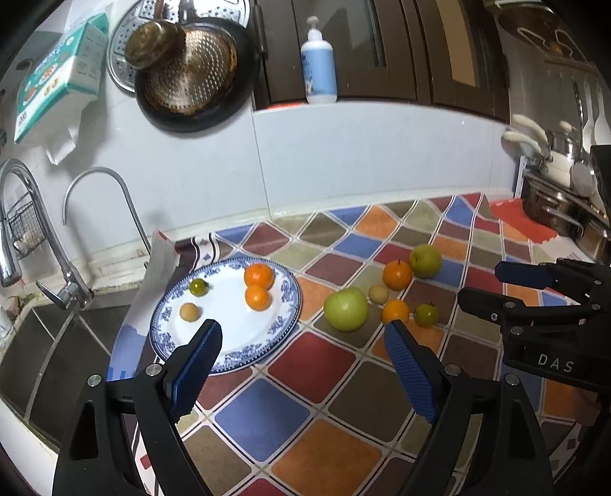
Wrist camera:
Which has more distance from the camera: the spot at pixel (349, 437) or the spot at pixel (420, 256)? spot at pixel (420, 256)
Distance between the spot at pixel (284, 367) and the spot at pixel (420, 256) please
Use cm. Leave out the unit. 22.7
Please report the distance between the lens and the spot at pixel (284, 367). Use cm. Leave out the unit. 22.6
